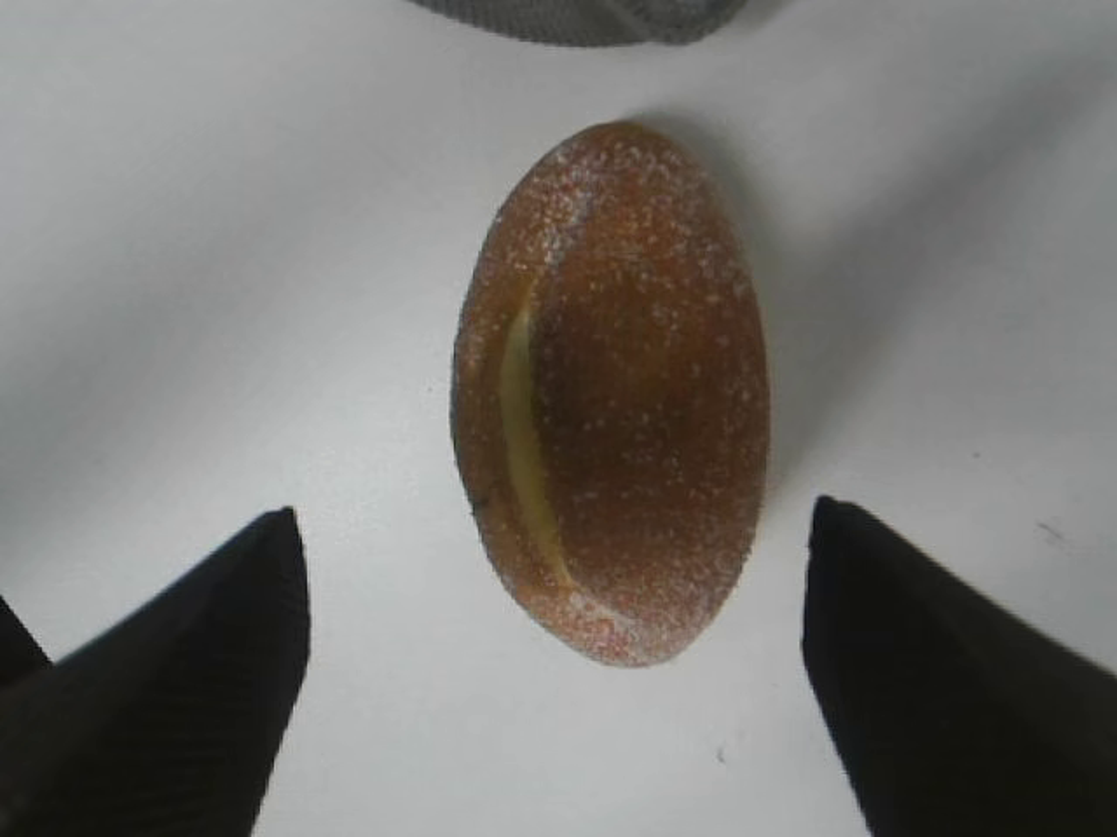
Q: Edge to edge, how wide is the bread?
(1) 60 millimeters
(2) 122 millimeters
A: (1)
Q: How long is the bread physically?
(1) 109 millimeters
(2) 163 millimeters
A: (1)
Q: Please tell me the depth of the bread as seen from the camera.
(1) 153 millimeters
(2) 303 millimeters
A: (1)
